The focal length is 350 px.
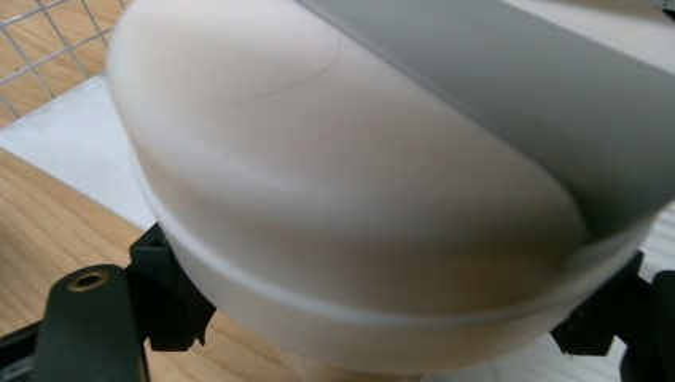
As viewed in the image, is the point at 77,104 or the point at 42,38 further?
the point at 42,38

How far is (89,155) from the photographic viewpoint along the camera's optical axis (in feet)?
0.650

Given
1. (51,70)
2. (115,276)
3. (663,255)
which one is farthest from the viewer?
(51,70)

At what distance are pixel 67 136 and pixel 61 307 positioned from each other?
0.197 metres

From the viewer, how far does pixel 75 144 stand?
204 millimetres

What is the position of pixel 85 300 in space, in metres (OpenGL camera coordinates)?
(-0.044, -0.019, -0.061)

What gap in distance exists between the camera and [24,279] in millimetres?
166

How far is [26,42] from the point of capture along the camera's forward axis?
31.2 centimetres

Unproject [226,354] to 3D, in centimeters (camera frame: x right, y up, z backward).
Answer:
(-4.6, -6.8, -14.4)

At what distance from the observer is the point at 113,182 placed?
0.608 ft

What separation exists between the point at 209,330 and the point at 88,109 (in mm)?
175

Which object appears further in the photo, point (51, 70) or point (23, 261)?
point (51, 70)

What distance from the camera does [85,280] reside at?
0.067 meters

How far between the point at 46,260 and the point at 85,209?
1.26 inches

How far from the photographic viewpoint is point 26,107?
0.252 metres

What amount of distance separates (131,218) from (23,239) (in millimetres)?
65

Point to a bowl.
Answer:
[351,198]

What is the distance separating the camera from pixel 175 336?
77 millimetres
